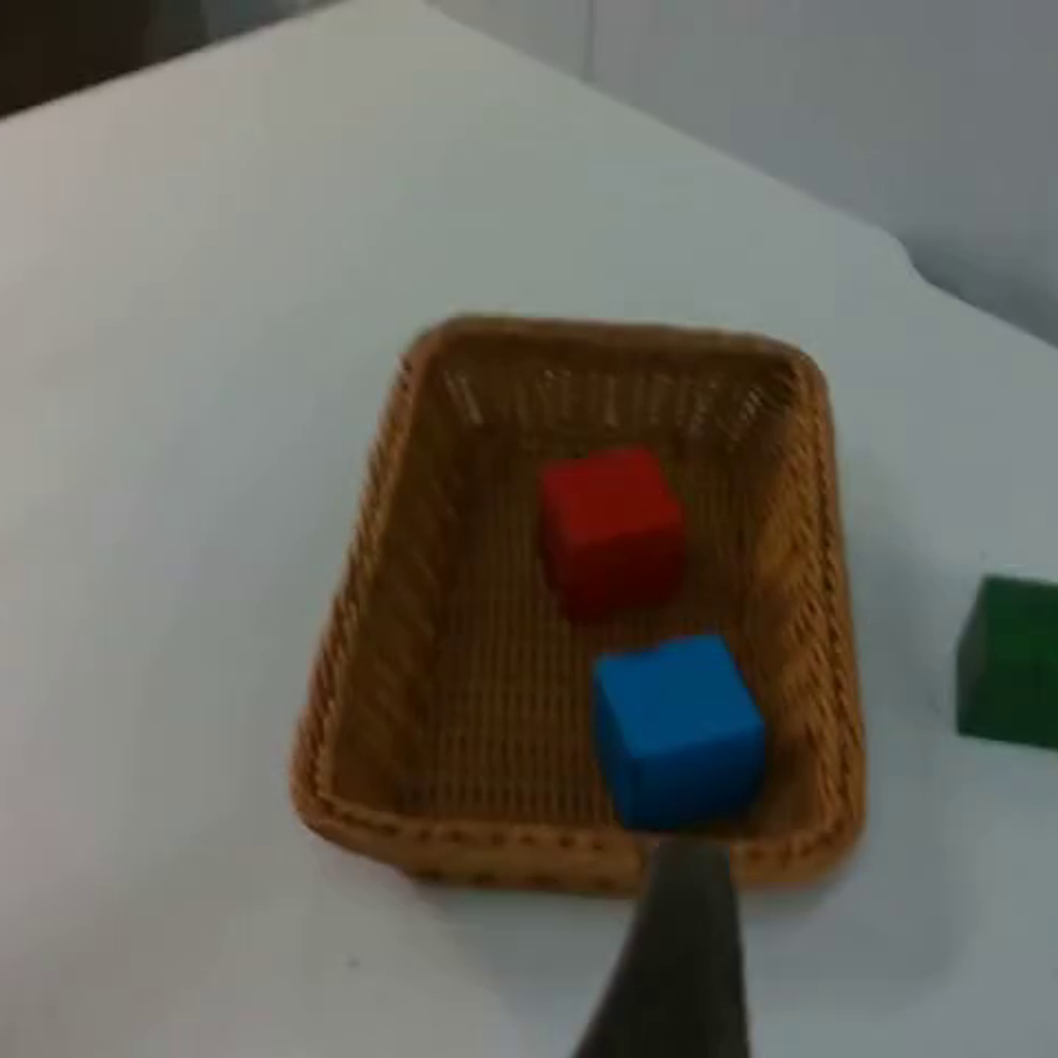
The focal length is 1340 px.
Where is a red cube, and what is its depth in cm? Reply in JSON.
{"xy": [611, 512], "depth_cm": 54.7}
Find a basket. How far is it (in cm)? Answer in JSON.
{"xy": [444, 761], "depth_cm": 52.2}
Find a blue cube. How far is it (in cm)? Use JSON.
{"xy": [679, 726], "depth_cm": 47.1}
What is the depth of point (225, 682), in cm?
55.5
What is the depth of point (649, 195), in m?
0.840
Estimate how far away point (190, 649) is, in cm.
56.6
